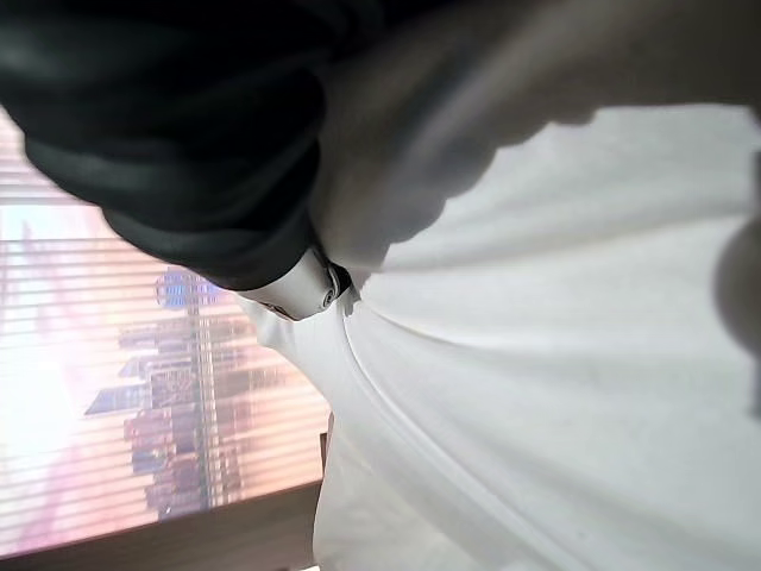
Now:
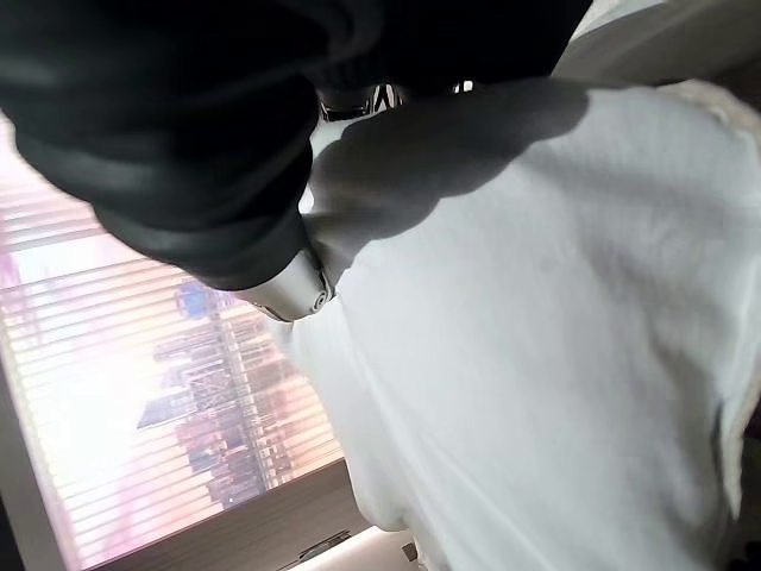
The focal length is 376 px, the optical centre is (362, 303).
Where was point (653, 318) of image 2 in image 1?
out of view
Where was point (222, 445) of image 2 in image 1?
[172, 449]
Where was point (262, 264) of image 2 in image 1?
on the gripper
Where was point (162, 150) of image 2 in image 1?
on the gripper
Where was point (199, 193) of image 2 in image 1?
on the gripper
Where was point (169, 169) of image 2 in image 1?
on the gripper
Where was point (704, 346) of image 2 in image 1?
out of view
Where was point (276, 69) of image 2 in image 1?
on the gripper
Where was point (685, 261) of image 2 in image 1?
out of view
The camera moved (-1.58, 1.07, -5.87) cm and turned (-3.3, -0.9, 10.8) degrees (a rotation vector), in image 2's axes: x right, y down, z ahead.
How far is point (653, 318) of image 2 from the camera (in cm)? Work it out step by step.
Match in image 1: out of view, so can't triangulate
Depth by eye ≈ 9.1 cm
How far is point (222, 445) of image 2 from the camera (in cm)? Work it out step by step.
Match in image 1: (172, 449)
Lens distortion: small
Without the rotation = (172, 449) rotated by (3.3, 0.9, -10.8) degrees = (211, 455)
Disparity in x = 211 − 222 = -11 px
Pixels from centre = 211 − 362 = -151 px
Depth = (focal length × move right − pixels from centre × move ahead) / disparity = (376 × (-1.58) − (-151) × (-5.87)) / (-11) = (-594.08 − 886.37) / (-11) = -1480.45 / (-11) = 134.6 cm
